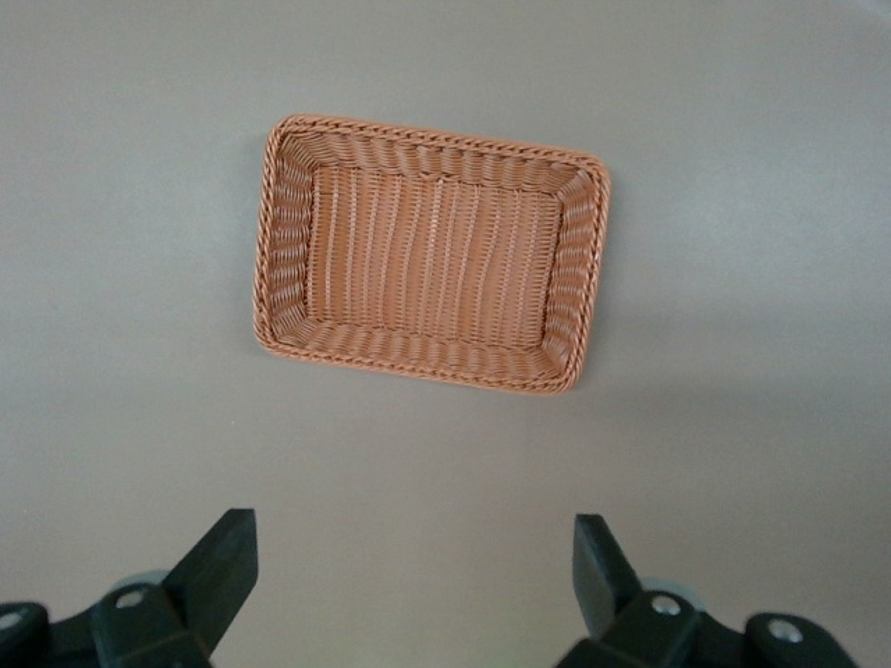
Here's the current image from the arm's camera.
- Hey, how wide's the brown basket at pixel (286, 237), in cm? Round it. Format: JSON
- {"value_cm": 24}
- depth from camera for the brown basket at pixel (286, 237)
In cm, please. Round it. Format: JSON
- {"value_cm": 57}
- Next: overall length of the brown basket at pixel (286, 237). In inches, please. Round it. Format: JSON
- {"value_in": 14}
